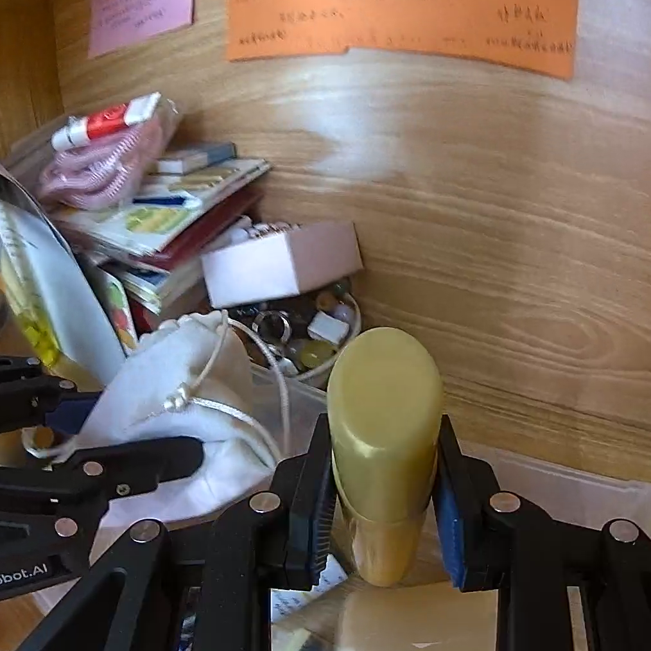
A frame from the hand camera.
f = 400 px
Question: how wide the yellow bottle located at (386, 418) is? Use millimeters. Reply in plain English.
Answer: roughly 23 millimetres

Question: Of the two, the yellow bottle located at (386, 418) and the cream cylinder located at (418, 642), which one is farther back? Reply in plain English.
Answer: The cream cylinder is the more distant one.

